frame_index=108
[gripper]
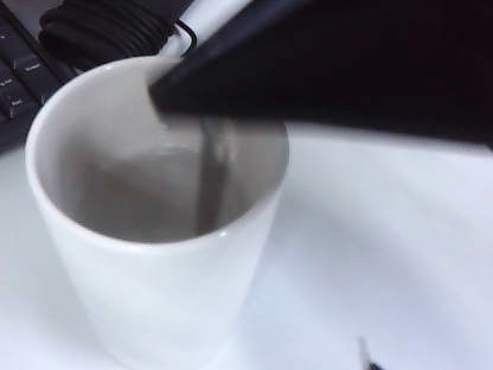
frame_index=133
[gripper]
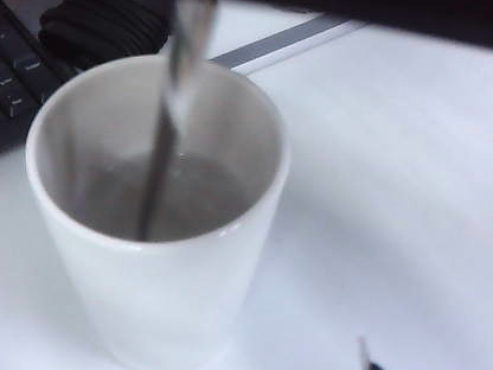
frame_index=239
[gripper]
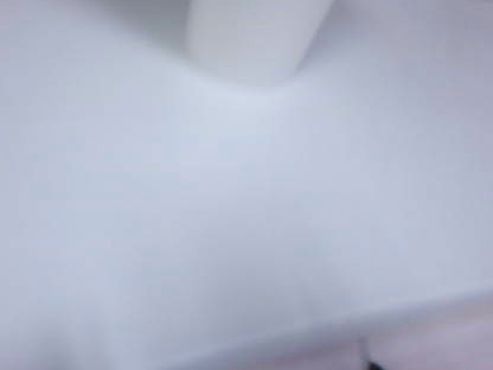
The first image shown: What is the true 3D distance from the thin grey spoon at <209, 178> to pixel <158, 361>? A string stretched from the thin grey spoon at <209, 178> to pixel <158, 361> would measure 3.2 inches.
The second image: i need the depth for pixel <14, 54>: The distance from the camera to pixel <14, 54> comes out to 13.0 inches.
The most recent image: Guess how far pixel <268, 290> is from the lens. The estimated depth of pixel <268, 290> from the camera is 8.4 inches.
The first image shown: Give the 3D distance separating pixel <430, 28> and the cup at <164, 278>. The Euclidean distance from pixel <430, 28> to the cup at <164, 278> measures 3.9 inches.
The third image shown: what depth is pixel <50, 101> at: Pixel <50, 101> is at a depth of 9.9 inches.
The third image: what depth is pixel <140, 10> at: Pixel <140, 10> has a depth from the camera of 13.2 inches.
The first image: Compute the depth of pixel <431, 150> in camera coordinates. As far as I can tell, pixel <431, 150> is 13.9 inches from the camera.
